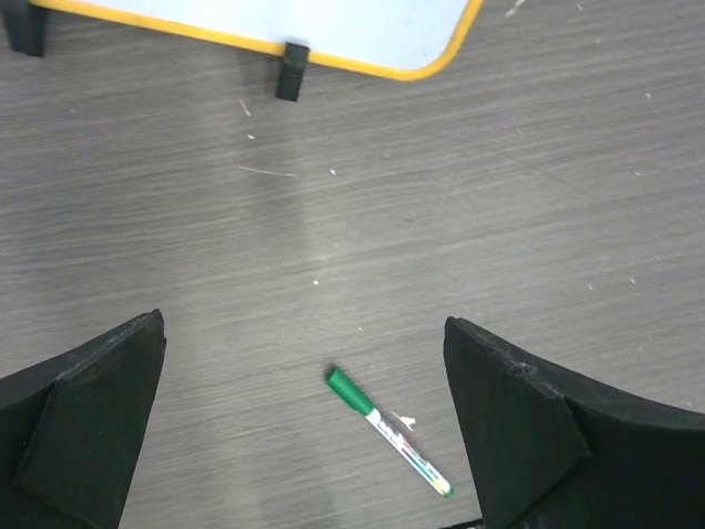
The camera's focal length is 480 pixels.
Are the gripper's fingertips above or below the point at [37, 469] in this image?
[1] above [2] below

1

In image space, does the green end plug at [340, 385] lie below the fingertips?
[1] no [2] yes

2

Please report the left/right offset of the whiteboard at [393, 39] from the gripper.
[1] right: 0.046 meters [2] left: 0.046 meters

1

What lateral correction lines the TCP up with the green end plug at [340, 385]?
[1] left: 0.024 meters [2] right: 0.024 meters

2

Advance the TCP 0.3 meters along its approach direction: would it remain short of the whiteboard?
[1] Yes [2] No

2

